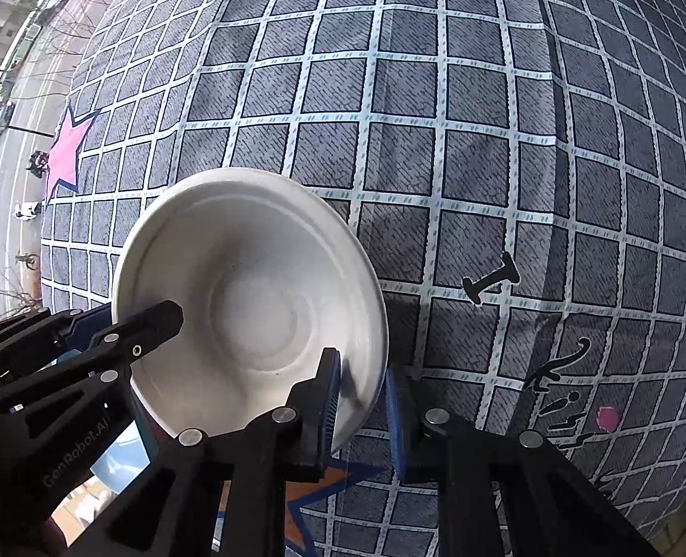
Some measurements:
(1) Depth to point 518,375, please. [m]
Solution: Approx. 0.129 m.
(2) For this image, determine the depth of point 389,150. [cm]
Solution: Approx. 14.0 cm.
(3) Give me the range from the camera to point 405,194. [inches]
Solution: Approx. 5.5 in.
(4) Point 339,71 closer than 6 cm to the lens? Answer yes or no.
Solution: No.
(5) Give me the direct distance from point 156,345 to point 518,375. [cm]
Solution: Approx. 17.2 cm.
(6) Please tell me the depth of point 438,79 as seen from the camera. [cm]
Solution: Approx. 13.1 cm.
